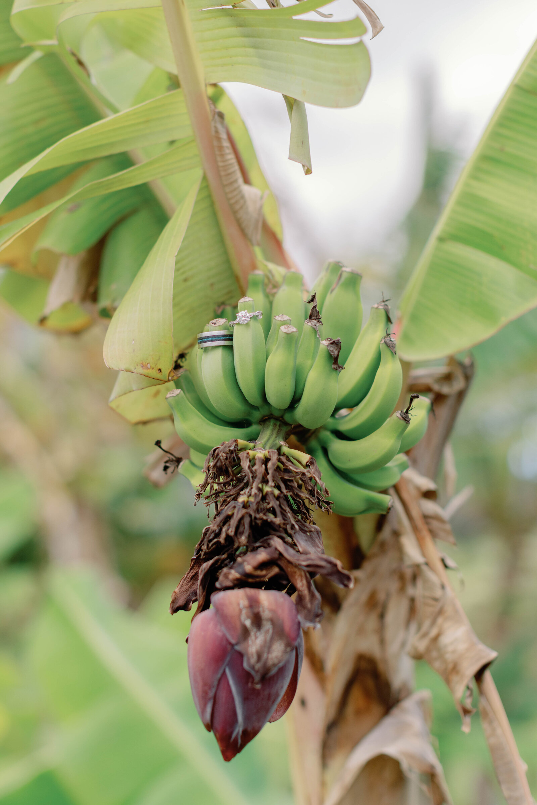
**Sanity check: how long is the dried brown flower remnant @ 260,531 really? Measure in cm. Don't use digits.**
Ten centimetres.

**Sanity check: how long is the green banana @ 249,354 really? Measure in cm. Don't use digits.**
Seven centimetres.

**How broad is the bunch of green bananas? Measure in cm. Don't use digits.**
Seventeen centimetres.

